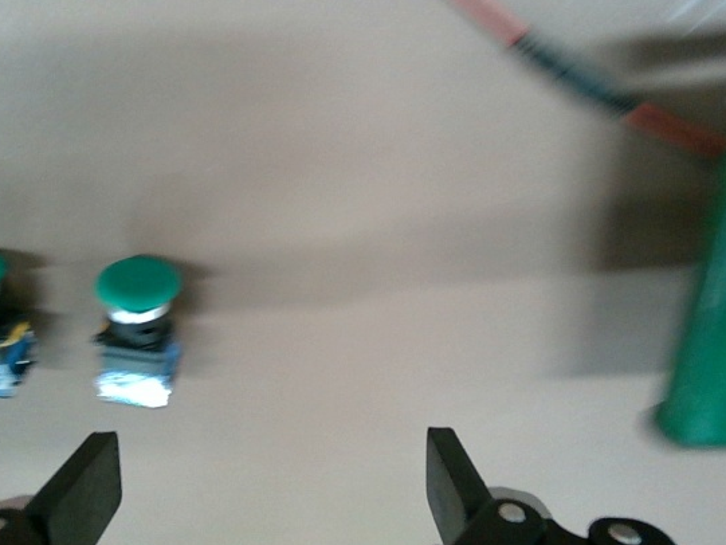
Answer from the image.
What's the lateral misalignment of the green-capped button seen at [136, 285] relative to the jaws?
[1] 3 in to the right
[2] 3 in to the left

2

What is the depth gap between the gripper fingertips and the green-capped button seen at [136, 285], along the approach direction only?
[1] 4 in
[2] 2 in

1

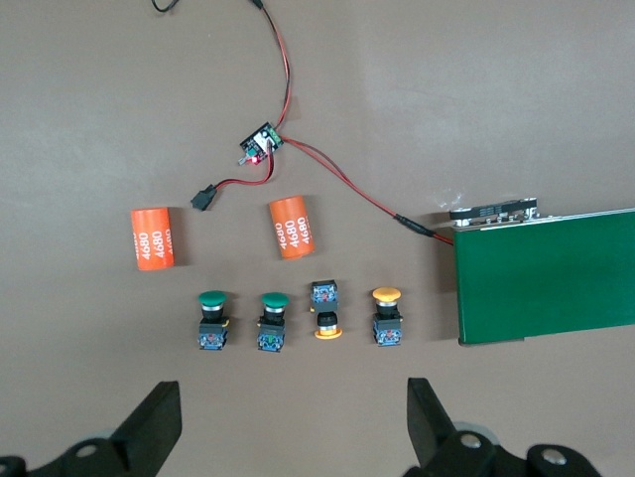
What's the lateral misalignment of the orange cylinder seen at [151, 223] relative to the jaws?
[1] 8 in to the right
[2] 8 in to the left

2

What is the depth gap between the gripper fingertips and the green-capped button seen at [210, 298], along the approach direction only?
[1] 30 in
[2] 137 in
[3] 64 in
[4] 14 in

4

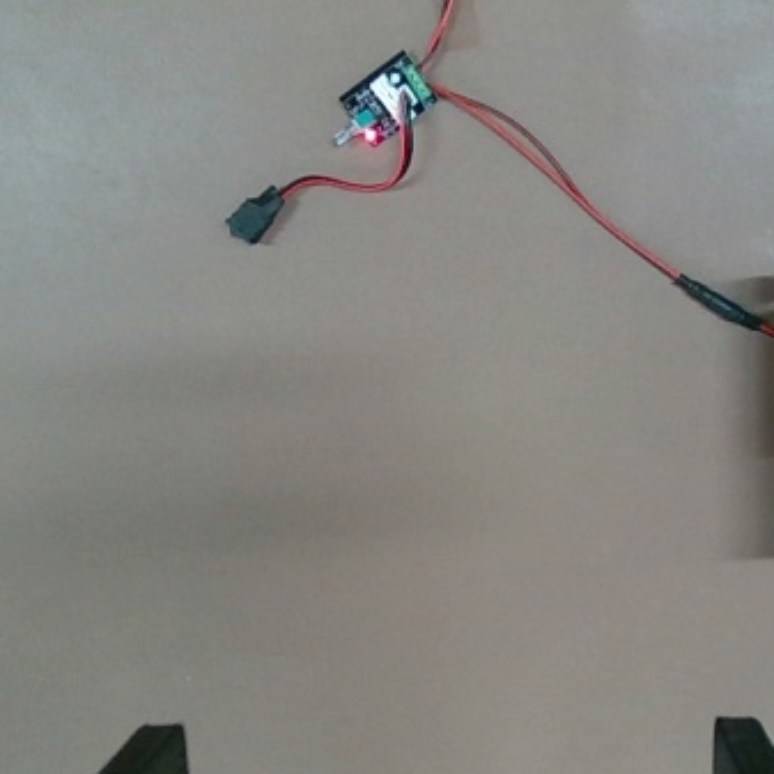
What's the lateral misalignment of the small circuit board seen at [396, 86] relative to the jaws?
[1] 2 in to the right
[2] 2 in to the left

2

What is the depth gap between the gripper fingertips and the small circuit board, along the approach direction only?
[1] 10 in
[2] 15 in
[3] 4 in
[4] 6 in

2

